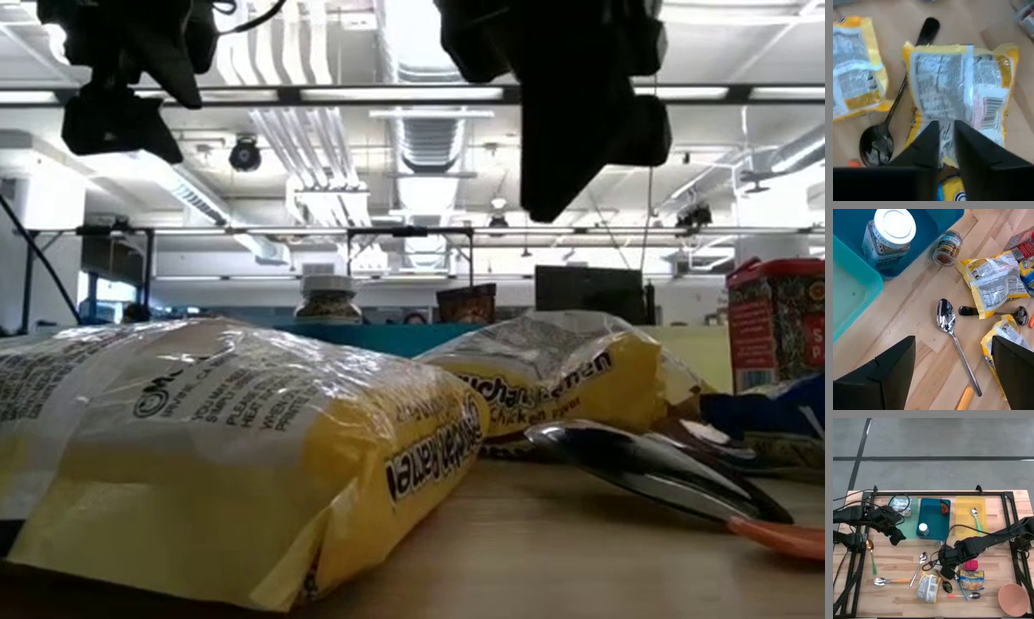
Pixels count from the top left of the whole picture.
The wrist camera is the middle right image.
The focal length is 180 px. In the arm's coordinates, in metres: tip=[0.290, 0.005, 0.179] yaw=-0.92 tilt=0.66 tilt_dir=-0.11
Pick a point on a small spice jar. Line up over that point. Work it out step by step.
Small spice jar: at (947, 247)
Where the gripper would land: (887, 336)
Error right in the picture ≈ 0.089 m
Error up in the picture ≈ 0.148 m
Picture right, in the arm's axes = (cos(yaw), sin(yaw)) = (cos(-0.92), sin(-0.92)) = (0.606, -0.796)
Picture up, in the arm's axes = (-sin(yaw), cos(yaw)) = (0.796, 0.606)
Move = error right × picture right + error up × picture up = 0.089 × (0.606, -0.796) + 0.148 × (0.796, 0.606) = (0.172, 0.019) m
New position = tip + move = (0.290, 0.005) + (0.172, 0.019) = (0.462, 0.024) m
Length of the move = √(0.172² + 0.019²) = 0.173 m
Lined up before moving (within 0.02 m)? 0.173 ≥ 0.02, so no
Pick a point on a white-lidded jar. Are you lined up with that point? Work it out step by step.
White-lidded jar: at (890, 237)
Where the gripper would land: (887, 336)
Error right in the picture ≈ -0.023 m
Error up in the picture ≈ 0.104 m
Picture right, in the arm's axes = (cos(yaw), sin(yaw)) = (cos(-0.92), sin(-0.92)) = (0.606, -0.796)
Picture up, in the arm's axes = (-sin(yaw), cos(yaw)) = (0.796, 0.606)
Move = error right × picture right + error up × picture up = -0.023 × (0.606, -0.796) + 0.104 × (0.796, 0.606) = (0.069, 0.081) m
New position = tip + move = (0.290, 0.005) + (0.069, 0.081) = (0.359, 0.086) m
Length of the move = √(0.069² + 0.081²) = 0.106 m
Lined up (within 0.02 m)? 0.106 ≥ 0.02, so no
